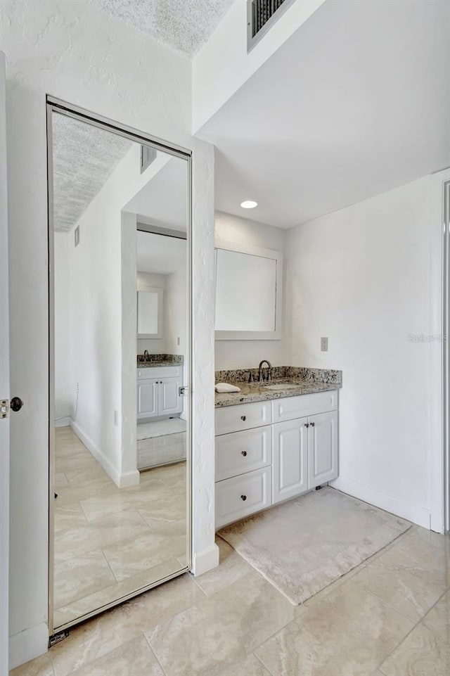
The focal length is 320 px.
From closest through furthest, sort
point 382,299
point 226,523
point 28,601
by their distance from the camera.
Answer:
point 28,601
point 226,523
point 382,299

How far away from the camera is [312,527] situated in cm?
213

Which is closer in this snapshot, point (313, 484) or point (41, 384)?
point (41, 384)

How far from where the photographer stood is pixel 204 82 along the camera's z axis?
1.58 m

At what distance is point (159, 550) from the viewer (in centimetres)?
166

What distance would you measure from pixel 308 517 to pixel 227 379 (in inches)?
45.5

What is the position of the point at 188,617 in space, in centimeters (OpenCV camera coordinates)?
(-16, 123, 143)

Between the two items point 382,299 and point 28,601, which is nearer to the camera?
point 28,601

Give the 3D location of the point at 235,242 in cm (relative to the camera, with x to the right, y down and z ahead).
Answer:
(9, -83, 281)

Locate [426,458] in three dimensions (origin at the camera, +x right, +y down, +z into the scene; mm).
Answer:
(1336, 802, 2154)

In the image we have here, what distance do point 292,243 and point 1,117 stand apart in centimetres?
247

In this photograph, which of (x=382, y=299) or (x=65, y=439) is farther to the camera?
(x=382, y=299)

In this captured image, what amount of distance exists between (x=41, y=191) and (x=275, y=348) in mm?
2272

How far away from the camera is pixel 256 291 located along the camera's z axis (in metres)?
2.91

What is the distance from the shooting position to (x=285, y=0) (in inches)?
44.6

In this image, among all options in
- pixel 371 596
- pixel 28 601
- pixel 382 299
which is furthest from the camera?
pixel 382 299

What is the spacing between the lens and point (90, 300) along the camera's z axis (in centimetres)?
146

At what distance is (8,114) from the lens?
121 centimetres

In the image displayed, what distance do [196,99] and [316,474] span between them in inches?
102

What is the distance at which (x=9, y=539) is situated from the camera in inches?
47.2

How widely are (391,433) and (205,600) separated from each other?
1.63 metres

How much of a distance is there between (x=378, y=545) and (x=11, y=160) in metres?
2.67

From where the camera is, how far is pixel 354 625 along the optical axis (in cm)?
141
